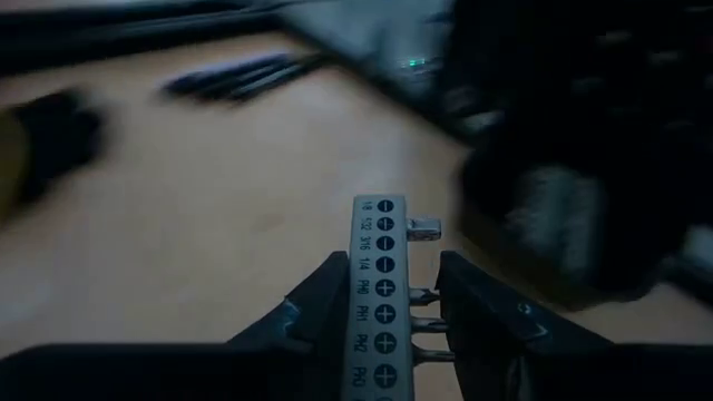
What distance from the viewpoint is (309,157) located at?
0.933 ft

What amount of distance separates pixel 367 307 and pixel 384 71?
327 millimetres

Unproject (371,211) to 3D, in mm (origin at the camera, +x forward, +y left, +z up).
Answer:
(109, -4, -3)

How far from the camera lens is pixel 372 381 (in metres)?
0.076

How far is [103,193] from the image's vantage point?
22.5 centimetres

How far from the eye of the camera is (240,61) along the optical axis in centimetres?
37.1

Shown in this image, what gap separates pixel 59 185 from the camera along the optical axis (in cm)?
22.2

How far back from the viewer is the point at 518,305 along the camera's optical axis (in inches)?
2.73

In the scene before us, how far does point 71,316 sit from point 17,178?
0.088 meters

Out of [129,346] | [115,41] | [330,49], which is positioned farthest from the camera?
[330,49]

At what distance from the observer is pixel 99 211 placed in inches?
8.46

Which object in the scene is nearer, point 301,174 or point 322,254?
point 322,254

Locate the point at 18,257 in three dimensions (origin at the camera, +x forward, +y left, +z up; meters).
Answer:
(0.186, 0.177, -0.029)

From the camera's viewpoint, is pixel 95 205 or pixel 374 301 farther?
pixel 95 205

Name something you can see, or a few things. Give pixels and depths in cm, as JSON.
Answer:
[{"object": "grey bit-holder strip", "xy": [386, 241], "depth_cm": 10.1}]

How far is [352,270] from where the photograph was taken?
0.094 m

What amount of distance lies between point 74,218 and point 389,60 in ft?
1.007

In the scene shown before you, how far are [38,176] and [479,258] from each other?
275mm
